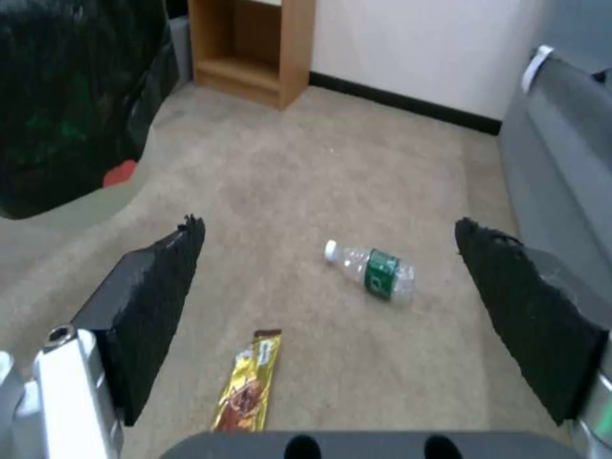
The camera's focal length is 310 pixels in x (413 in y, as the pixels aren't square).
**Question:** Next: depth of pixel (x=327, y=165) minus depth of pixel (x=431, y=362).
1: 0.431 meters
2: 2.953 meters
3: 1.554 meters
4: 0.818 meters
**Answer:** 1: 0.431 meters

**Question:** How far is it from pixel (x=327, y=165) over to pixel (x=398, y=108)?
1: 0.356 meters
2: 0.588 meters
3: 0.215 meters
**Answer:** 2: 0.588 meters

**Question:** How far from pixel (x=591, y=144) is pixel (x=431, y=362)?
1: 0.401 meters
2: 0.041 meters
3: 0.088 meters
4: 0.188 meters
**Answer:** 1: 0.401 meters

